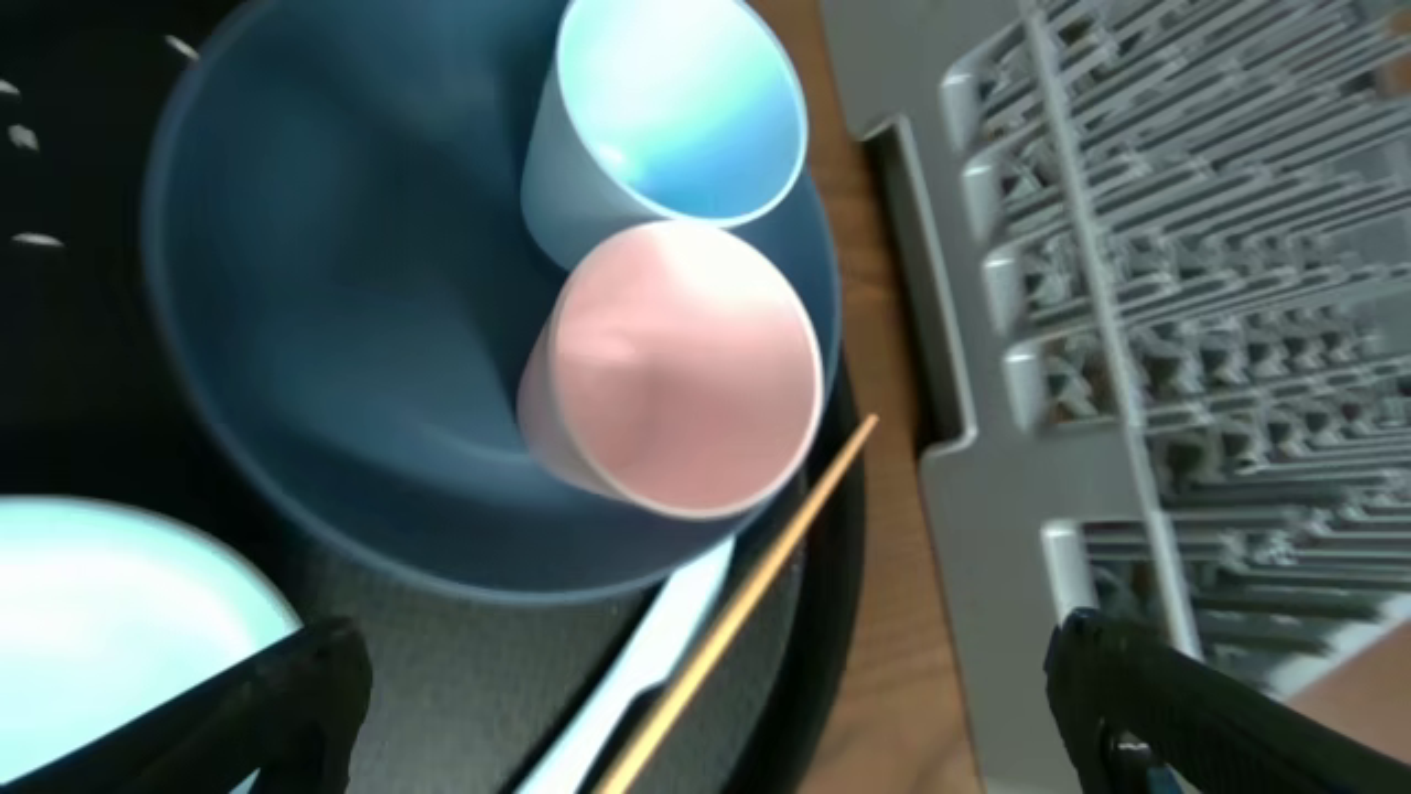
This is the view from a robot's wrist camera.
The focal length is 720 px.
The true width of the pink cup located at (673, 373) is 76 mm.
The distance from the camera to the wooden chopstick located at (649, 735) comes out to 236 mm.
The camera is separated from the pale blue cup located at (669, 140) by 246 mm.
